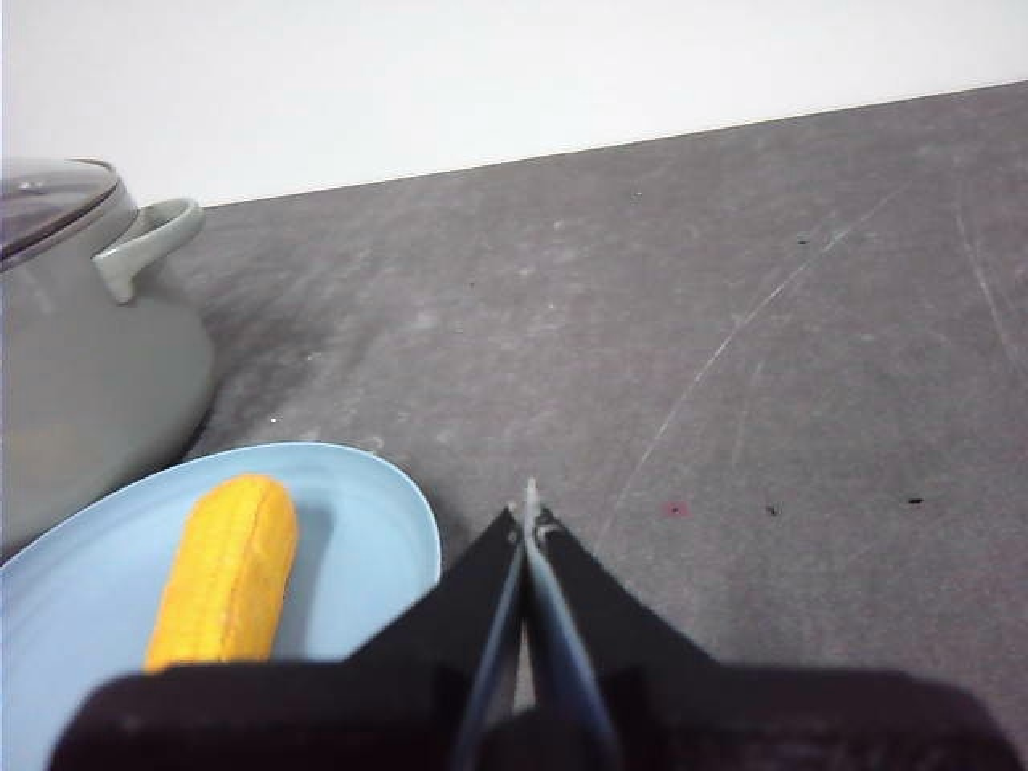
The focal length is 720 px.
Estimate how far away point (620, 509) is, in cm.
30.6
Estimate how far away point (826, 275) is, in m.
0.438
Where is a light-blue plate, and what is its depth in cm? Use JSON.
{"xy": [84, 587], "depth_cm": 31.3}
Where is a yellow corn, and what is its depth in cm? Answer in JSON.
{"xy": [233, 561], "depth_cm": 26.4}
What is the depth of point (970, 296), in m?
0.390
